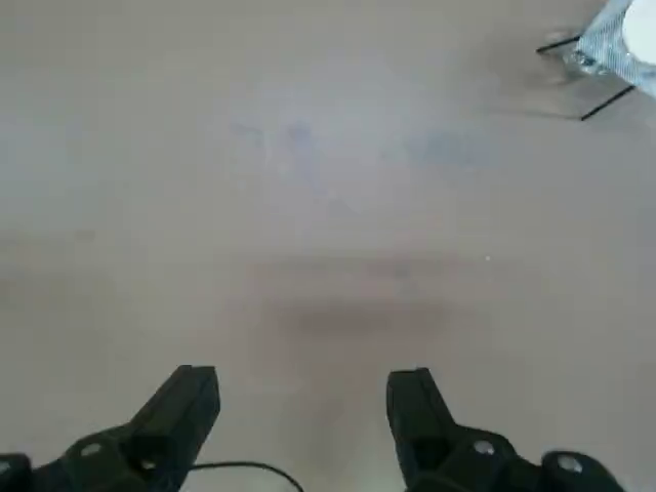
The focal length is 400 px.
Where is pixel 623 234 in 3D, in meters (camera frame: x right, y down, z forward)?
(0.433, -0.024, 0.582)

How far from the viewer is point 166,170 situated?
1.956 feet

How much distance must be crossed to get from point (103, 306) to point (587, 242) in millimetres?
759

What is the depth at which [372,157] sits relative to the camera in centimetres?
57.9

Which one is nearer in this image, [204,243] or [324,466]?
[204,243]

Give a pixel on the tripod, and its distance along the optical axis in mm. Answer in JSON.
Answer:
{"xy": [625, 46], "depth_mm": 423}

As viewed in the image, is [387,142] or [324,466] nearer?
[387,142]

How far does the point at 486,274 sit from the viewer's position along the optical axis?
599 mm

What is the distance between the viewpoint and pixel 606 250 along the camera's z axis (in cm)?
58.7

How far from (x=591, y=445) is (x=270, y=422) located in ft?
1.728

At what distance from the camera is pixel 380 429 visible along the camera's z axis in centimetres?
65.0

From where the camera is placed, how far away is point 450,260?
23.54 inches

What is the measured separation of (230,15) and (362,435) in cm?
67.5

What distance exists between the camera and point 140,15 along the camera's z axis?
562 mm

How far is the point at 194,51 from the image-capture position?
0.567 metres

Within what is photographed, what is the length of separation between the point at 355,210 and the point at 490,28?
314 millimetres

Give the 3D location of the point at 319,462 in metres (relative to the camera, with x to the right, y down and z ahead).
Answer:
(-0.020, 0.360, 0.666)
